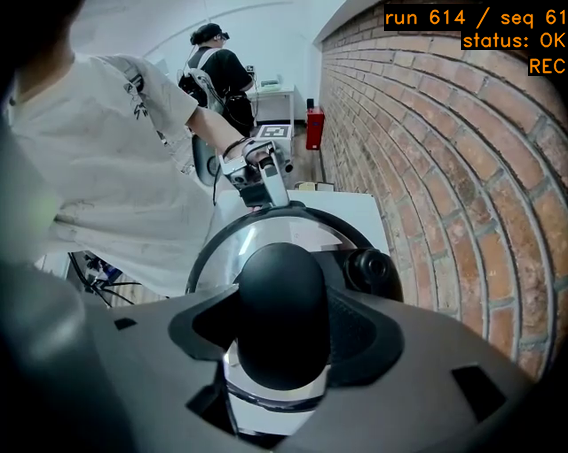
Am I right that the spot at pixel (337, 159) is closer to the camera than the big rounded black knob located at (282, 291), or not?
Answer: no
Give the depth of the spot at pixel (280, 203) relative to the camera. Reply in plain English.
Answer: 19.3 cm or so.
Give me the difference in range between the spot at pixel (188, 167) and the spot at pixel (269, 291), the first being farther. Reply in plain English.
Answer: My estimate is 168.5 cm.
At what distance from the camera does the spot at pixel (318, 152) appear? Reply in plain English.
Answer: Around 181.6 cm.
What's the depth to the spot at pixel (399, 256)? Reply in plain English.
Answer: It's roughly 31.0 cm from the lens.
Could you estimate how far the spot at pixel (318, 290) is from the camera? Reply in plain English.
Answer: Roughly 9.4 cm.
